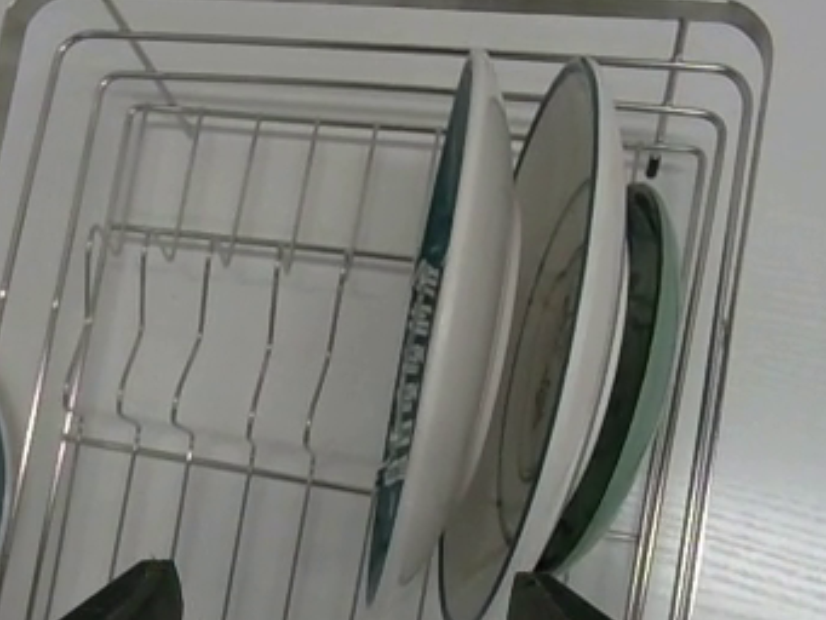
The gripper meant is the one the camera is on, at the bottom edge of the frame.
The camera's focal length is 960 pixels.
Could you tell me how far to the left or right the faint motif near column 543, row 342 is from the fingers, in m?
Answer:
Something like 0.057 m to the right.
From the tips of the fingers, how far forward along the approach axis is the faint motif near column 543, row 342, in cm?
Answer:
11.8 cm ahead.
